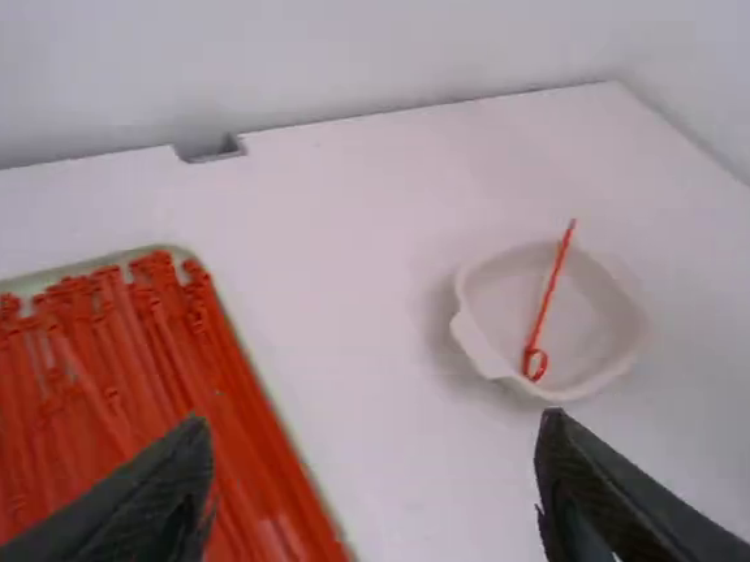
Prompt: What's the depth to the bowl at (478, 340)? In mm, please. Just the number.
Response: 394

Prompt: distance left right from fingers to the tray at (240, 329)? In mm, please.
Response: 101 to the left

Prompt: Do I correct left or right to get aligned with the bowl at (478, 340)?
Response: right

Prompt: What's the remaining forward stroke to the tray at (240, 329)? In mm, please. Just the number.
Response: 249

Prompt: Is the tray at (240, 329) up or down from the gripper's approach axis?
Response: down

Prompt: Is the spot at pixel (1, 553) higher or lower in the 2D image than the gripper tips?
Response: lower

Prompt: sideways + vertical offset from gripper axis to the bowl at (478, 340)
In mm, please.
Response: 81 to the right, 160 down

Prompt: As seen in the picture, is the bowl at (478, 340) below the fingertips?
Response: no

